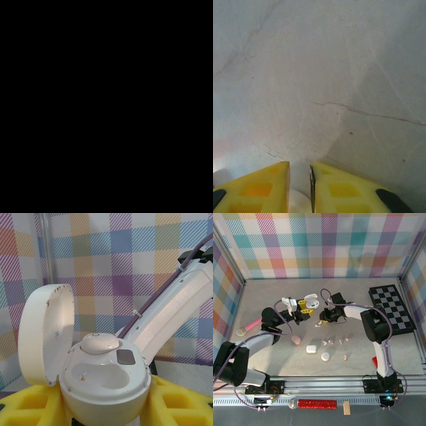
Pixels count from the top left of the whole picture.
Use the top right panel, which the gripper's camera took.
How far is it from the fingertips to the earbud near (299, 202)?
3.1 centimeters.
